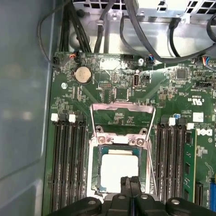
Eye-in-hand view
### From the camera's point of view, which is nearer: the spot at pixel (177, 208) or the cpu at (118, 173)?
the spot at pixel (177, 208)

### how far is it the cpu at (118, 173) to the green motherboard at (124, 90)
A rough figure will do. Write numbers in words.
four inches

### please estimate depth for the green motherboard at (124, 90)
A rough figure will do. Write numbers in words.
nine inches

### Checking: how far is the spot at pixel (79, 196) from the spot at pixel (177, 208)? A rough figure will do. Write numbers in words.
six inches

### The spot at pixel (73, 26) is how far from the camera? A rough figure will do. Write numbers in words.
ten inches

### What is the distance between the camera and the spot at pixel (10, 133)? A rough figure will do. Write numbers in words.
six inches

